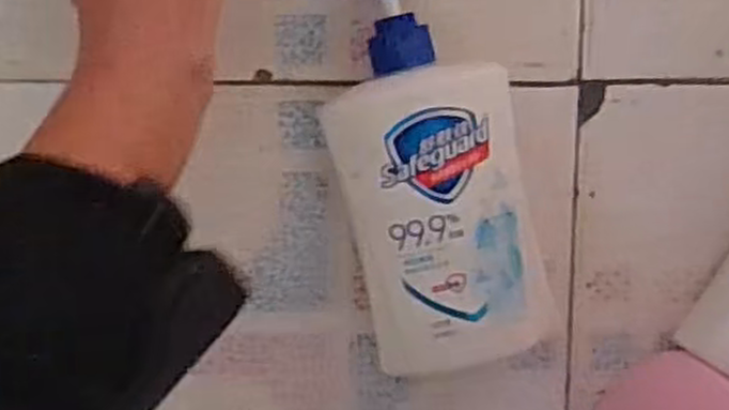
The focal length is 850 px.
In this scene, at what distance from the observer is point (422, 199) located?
0.388 metres

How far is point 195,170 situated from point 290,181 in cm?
4.8

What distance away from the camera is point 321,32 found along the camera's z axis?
426 millimetres

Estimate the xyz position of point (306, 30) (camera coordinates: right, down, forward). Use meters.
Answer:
(-0.029, -0.087, 0.425)

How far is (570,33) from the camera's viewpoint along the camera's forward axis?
17.17 inches

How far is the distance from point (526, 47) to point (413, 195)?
11.3cm

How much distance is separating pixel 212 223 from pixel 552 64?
19.2 centimetres

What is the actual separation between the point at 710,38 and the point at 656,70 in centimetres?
3.2

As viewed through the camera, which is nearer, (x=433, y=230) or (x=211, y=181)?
(x=433, y=230)

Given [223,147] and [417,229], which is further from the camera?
[223,147]

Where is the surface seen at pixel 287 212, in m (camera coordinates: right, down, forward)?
(-0.040, 0.004, 0.437)

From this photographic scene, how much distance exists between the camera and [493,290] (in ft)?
1.302

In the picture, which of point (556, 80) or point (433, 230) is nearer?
point (433, 230)

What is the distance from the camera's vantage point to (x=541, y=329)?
41.8 cm

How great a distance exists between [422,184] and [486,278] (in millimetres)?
54

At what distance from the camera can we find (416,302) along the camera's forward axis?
39.8 cm

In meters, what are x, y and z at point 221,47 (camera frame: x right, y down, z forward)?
(-0.071, -0.078, 0.423)

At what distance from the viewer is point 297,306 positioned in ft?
1.447

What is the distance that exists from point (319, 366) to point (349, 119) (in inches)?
5.39

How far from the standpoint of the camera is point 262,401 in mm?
448

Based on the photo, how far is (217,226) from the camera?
43.5cm
